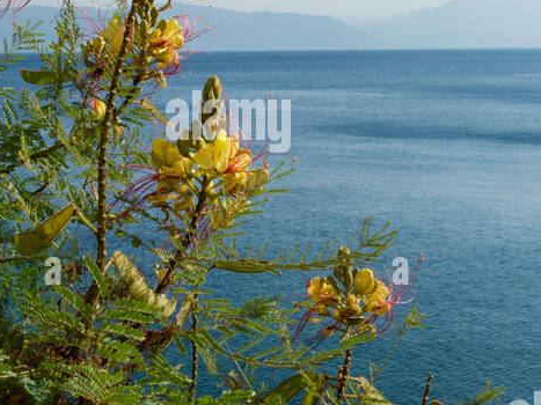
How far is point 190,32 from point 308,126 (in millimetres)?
37347

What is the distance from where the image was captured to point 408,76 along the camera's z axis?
79516 millimetres

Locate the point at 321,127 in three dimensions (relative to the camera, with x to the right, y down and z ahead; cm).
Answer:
(217, -326, 3782)

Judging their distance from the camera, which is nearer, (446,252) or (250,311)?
(250,311)

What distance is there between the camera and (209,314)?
3.18ft

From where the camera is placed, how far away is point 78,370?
2.95 ft

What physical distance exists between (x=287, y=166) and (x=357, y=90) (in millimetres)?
62126

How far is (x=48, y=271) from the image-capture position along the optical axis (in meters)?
1.00

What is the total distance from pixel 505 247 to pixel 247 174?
1787 centimetres

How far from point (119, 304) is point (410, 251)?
17.0 metres

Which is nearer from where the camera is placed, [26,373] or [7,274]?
[26,373]

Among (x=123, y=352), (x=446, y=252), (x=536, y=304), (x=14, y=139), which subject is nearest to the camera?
(x=123, y=352)

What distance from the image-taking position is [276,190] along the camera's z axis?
1.02m

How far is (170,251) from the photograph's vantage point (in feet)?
3.17

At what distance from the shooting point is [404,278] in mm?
1462

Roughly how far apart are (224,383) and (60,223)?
324 mm

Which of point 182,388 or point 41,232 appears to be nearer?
point 41,232

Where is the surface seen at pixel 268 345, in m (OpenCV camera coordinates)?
(-0.01, 0.22, 1.32)

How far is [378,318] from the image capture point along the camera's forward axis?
1.36m

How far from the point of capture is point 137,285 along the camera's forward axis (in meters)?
0.91

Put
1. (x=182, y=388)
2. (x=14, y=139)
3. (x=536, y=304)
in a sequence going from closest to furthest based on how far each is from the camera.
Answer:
1. (x=182, y=388)
2. (x=14, y=139)
3. (x=536, y=304)

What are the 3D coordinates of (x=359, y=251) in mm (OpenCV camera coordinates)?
(111, 61, 1107)

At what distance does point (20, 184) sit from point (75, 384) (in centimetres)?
56
